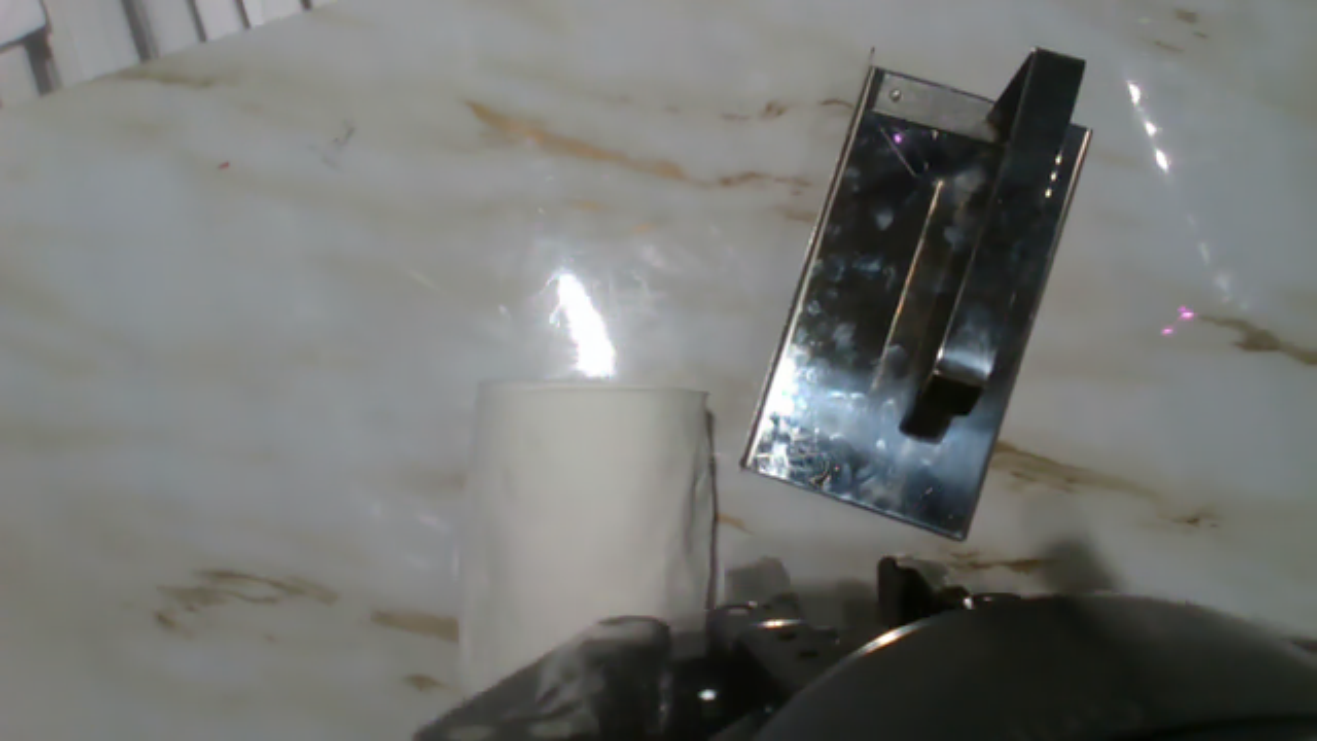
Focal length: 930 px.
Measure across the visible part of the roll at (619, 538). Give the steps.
Real size ≈ 8.9 cm
Edge pixels: (464, 538), (713, 538)
Size in pixels = 713 − 464 = 249 px
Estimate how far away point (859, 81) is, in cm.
40.2
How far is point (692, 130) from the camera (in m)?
0.399
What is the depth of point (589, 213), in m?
0.396
